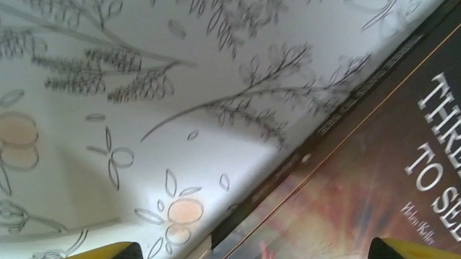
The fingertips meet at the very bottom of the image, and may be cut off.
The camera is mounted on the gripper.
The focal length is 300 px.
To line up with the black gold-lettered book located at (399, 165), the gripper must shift right.
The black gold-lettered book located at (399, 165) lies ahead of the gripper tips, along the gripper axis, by 3.8 cm.
